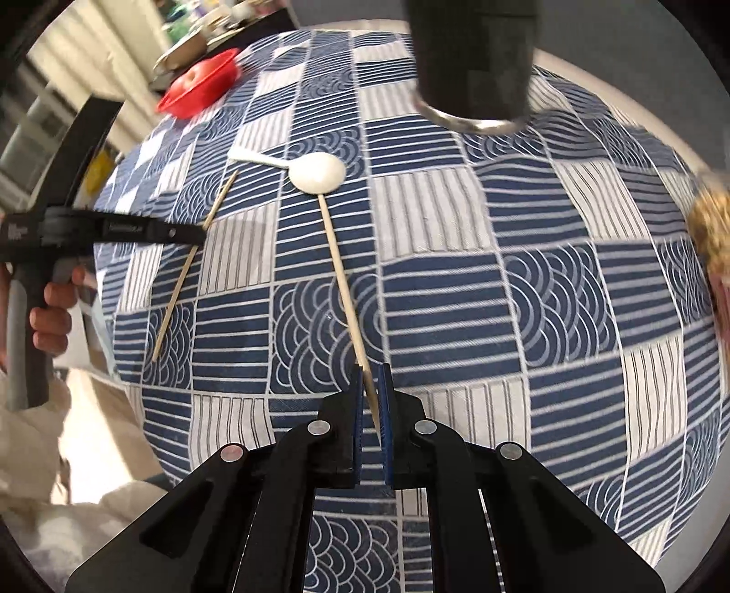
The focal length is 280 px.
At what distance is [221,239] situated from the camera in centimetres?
21.2

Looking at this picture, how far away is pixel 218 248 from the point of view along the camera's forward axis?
20.9 cm

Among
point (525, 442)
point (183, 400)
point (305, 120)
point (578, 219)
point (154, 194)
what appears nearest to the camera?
point (525, 442)

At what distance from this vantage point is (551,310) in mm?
137

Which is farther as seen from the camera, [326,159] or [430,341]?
[326,159]

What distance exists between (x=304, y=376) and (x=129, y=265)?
277mm

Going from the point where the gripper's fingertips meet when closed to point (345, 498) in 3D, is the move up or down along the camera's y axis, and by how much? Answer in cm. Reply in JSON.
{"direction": "down", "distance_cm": 7.5}

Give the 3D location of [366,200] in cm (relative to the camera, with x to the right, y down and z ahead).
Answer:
(0.2, -7.2, 18.8)

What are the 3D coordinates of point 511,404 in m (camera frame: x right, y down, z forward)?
(0.079, 0.054, 0.129)

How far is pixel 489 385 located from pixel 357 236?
0.122 m

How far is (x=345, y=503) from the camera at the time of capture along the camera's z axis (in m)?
0.131

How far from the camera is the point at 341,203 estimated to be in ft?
0.630

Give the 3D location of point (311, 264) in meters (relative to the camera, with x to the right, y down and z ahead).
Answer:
(-0.035, -0.025, 0.182)

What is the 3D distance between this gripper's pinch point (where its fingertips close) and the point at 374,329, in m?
0.037

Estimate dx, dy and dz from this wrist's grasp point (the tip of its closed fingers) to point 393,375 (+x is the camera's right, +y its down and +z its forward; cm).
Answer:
(1.5, 0.3, 2.0)

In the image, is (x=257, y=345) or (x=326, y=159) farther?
(x=326, y=159)

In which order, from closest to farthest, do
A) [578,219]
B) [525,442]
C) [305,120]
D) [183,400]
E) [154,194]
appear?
[525,442], [578,219], [183,400], [305,120], [154,194]

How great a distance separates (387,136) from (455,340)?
173 mm

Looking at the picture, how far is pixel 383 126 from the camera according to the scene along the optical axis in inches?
8.29

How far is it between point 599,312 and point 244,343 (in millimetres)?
231

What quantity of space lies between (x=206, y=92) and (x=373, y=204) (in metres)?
0.391

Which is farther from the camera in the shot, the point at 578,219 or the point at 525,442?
the point at 578,219

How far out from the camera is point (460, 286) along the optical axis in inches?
6.09

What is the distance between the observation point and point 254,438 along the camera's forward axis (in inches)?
6.09

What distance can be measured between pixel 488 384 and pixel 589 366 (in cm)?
6.7

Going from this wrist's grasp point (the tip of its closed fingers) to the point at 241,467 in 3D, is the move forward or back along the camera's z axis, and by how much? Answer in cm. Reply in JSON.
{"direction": "back", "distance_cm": 7.3}

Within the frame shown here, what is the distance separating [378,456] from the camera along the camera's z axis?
0.137 meters
